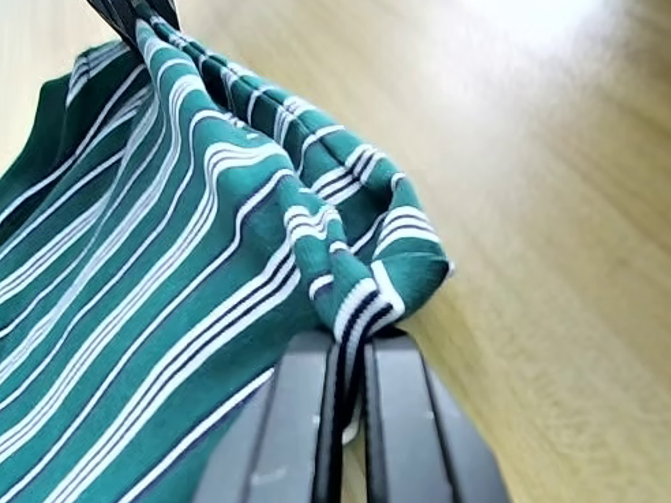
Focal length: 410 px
Roughly how far is the point at 221,385 from the point at 296,385 in the actual scene in millimetres?
Around 43 mm
Need the closer of the point at 322,409 and the point at 337,156 to the camera.
The point at 322,409
How far is the point at 322,409 away from the point at 231,291 in millimetres?
Around 58 mm
